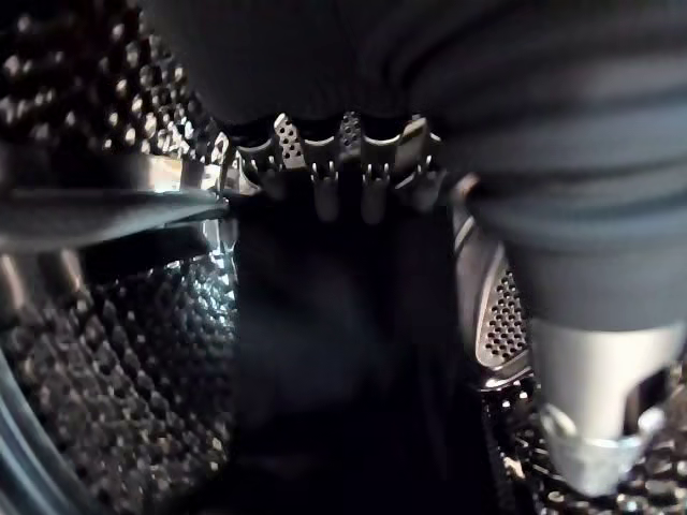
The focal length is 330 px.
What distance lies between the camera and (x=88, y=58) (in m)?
0.062

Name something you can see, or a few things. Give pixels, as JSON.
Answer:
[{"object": "drum", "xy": [118, 321]}]

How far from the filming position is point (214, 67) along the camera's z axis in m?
0.056

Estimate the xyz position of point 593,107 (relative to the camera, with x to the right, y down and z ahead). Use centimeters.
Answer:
(2.7, -1.9, 3.8)

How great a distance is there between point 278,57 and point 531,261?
52 mm

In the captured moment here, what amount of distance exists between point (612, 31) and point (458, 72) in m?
0.017

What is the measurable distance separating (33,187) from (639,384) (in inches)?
4.57

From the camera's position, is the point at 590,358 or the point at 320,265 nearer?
the point at 590,358

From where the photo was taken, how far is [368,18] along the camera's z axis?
0.171ft

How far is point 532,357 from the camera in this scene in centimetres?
6.8

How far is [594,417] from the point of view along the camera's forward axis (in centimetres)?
6.1

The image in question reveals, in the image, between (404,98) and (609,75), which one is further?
(404,98)

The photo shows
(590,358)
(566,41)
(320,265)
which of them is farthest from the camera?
(320,265)

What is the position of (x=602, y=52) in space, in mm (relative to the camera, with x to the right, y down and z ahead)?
(26, -23, 34)

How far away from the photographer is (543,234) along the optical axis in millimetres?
50

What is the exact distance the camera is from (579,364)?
57 mm

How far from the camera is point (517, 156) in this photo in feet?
0.151
